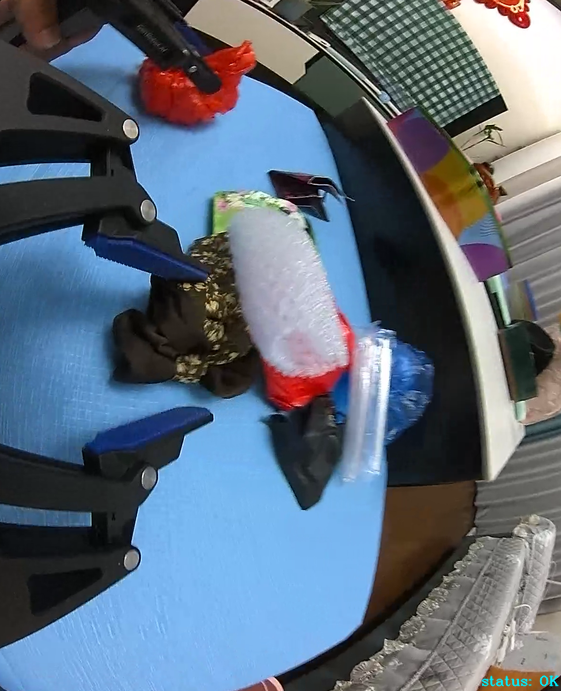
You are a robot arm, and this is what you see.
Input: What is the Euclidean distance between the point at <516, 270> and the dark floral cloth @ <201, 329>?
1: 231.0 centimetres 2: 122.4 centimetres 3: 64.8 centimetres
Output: 1
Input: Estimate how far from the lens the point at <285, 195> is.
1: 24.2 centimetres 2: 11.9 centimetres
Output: 1
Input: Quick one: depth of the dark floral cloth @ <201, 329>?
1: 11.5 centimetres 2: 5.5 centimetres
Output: 1
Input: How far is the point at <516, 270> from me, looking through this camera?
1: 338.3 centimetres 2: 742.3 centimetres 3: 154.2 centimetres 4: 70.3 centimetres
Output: 3
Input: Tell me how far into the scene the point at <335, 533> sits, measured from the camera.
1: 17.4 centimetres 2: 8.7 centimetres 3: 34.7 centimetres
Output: 1
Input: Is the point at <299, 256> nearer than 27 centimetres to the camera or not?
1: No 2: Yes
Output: 2
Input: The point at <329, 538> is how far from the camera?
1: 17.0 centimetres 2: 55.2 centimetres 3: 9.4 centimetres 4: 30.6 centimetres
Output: 1
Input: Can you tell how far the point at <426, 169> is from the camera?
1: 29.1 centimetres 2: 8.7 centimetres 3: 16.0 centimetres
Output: 1
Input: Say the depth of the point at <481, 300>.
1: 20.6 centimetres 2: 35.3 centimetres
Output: 2
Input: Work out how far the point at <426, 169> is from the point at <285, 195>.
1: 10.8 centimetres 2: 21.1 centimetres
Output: 2
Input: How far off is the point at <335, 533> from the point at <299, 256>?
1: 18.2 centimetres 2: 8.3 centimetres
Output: 1
